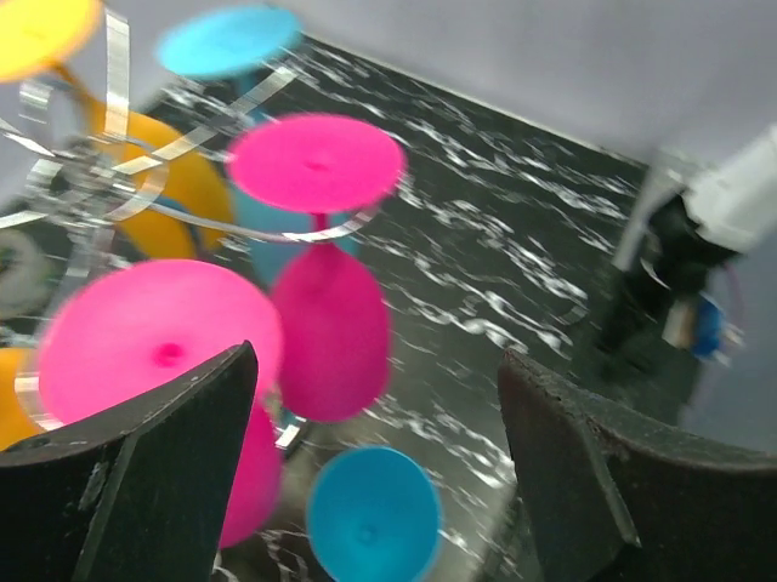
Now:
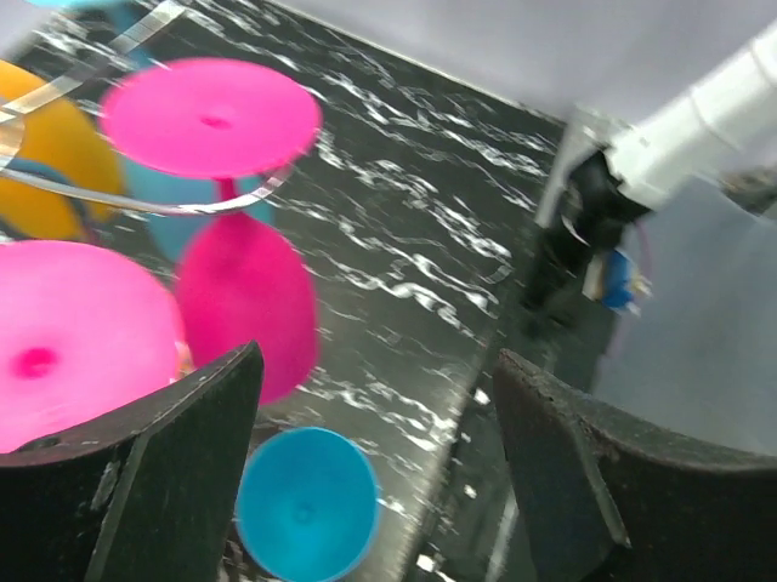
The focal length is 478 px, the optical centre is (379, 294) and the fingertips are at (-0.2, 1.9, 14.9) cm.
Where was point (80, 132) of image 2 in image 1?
[201, 172]
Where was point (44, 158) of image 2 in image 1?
[174, 194]
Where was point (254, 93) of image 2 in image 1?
[347, 142]
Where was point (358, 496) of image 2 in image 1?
[420, 520]
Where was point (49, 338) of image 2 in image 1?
[179, 337]
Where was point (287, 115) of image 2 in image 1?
[373, 160]
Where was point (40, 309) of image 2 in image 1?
[174, 313]
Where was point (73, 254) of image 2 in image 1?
[202, 271]
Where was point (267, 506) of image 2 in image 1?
[334, 524]
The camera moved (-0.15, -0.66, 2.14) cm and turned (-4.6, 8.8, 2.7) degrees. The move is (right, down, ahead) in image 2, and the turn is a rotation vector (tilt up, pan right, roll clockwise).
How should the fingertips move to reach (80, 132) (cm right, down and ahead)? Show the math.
Same point in image 1: (201, 172)
Lens distortion: small, but there's too little parallax to triangulate reliably
Estimated depth ≈ 29.3 cm
Right of the camera ≈ -18.6 cm
Down from the camera ≈ -10.1 cm
Offset = (right, down, depth) - fingertips = (-18.6, -10.1, 29.3) - (-0.2, 1.9, 14.9) = (-18.4, -12.0, 14.4) cm
Would the fingertips close on that exact spot? no
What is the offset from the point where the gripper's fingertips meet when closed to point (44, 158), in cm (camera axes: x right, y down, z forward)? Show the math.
Same point in image 1: (174, 194)
Lens distortion: small, but there's too little parallax to triangulate reliably
Estimated depth ≈ 27.0 cm
Right of the camera ≈ -19.3 cm
Down from the camera ≈ -7.8 cm
Offset = (right, down, depth) - fingertips = (-19.3, -7.8, 27.0) - (-0.2, 1.9, 14.9) = (-19.1, -9.7, 12.1) cm
Would the fingertips close on that exact spot? no
